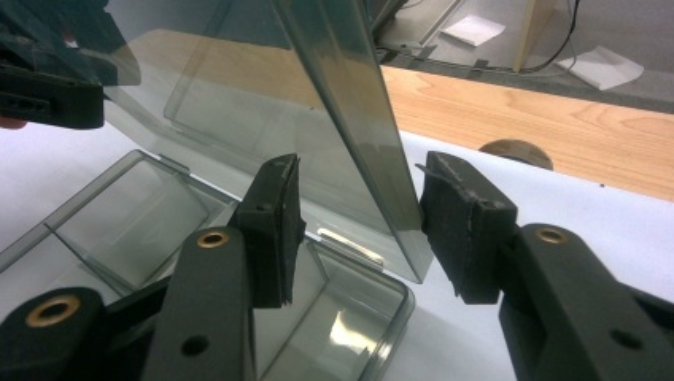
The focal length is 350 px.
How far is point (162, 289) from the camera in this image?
0.231ft

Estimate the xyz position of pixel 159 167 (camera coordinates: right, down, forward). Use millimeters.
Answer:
(-110, -14, 214)

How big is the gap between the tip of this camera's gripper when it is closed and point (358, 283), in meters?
0.078

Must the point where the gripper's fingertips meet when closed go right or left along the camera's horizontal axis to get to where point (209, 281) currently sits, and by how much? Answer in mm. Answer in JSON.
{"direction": "left", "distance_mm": 31}

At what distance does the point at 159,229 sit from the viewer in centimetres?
20.1

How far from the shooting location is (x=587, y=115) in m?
0.255

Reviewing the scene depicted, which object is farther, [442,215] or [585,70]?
[585,70]

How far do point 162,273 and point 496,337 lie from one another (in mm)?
186

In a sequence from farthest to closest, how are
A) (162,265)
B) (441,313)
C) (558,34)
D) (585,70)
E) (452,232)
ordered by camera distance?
(558,34) > (585,70) > (162,265) > (441,313) > (452,232)

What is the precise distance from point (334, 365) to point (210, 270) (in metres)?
0.115

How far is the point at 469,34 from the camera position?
5.300ft

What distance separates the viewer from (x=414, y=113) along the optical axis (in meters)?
0.293

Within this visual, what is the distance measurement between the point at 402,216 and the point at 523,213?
0.421ft

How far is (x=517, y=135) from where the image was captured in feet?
0.840

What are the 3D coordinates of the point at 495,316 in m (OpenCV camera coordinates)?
(0.073, 0.058, 0.158)

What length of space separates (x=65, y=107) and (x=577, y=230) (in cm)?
26.0

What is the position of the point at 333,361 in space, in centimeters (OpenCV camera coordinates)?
(-0.2, 7.8, 15.7)

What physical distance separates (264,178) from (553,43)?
1754 millimetres

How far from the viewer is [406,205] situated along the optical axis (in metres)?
0.093

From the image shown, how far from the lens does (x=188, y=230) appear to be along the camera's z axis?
0.218m

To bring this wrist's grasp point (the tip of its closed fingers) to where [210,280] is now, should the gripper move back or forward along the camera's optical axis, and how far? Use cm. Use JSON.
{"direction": "back", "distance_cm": 5.1}

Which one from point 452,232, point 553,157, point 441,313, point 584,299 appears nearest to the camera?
point 584,299

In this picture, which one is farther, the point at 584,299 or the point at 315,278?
the point at 315,278

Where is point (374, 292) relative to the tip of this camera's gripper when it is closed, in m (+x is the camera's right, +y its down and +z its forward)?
(0.010, 0.045, 0.061)

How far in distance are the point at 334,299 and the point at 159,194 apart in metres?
0.113

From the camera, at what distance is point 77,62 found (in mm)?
183
